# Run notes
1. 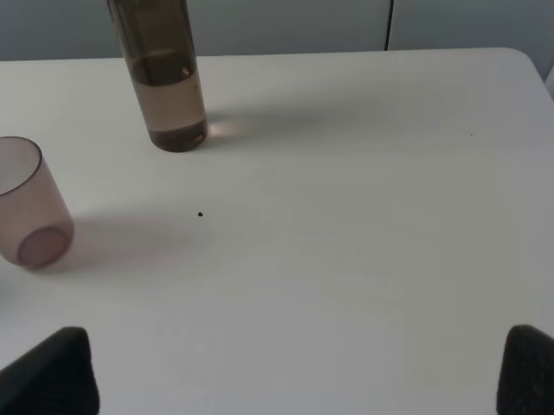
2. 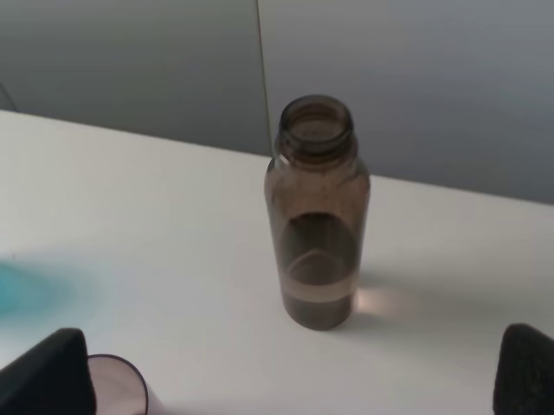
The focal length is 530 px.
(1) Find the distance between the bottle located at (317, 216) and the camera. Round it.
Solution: 32 centimetres.
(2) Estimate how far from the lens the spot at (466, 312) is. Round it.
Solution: 44 centimetres.
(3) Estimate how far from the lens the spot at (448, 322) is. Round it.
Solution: 43 centimetres.
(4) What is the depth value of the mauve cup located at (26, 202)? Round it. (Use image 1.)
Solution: 38 centimetres.
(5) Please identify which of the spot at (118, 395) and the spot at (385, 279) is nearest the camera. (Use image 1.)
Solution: The spot at (118, 395).
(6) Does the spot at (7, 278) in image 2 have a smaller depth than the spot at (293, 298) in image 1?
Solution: No.
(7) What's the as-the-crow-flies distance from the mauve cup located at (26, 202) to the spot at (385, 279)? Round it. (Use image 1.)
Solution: 27 centimetres.
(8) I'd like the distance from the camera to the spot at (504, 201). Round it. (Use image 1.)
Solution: 47 centimetres.
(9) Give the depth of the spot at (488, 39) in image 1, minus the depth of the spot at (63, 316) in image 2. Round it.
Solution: 25 centimetres.
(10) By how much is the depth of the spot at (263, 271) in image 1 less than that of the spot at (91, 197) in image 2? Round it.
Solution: 11 centimetres.
